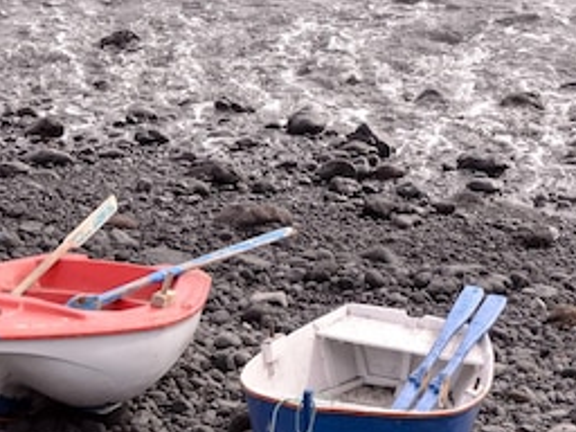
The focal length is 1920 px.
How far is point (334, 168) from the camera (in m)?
17.62
